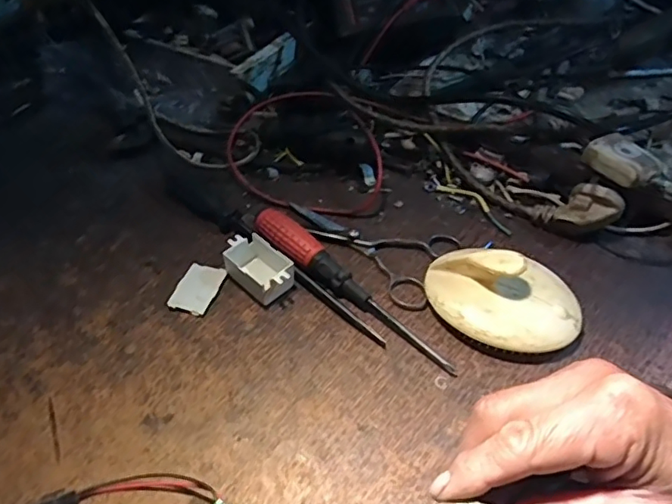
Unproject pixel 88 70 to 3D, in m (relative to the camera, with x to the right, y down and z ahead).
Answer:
(-0.237, -0.173, 0.520)

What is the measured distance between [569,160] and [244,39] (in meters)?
0.30

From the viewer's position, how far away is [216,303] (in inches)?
14.21

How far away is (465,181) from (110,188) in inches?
11.09

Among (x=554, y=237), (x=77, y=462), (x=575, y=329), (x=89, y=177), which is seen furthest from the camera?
(x=89, y=177)

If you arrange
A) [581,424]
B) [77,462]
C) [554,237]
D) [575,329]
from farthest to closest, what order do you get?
[554,237] → [575,329] → [77,462] → [581,424]

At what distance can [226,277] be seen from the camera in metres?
0.37

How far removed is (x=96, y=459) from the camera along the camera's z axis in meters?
0.29

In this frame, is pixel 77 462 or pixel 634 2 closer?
pixel 77 462

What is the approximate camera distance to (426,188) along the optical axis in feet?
1.46

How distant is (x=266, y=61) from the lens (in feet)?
1.67

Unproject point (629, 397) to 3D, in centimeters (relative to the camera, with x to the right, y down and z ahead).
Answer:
(11.7, 5.8, 23.1)

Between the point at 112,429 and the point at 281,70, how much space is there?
36.8 cm

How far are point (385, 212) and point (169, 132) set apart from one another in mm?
211

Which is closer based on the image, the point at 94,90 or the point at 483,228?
the point at 483,228

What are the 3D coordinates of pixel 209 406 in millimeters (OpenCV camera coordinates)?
(-71, 87, 311)

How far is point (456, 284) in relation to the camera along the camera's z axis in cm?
35.5

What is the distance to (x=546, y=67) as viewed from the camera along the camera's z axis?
0.49 metres

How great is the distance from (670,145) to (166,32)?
1.500 ft

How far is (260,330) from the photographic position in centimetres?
34.6

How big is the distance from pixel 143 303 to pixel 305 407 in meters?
0.13

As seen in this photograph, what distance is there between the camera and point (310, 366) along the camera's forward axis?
1.082 ft

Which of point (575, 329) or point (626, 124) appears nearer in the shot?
point (575, 329)
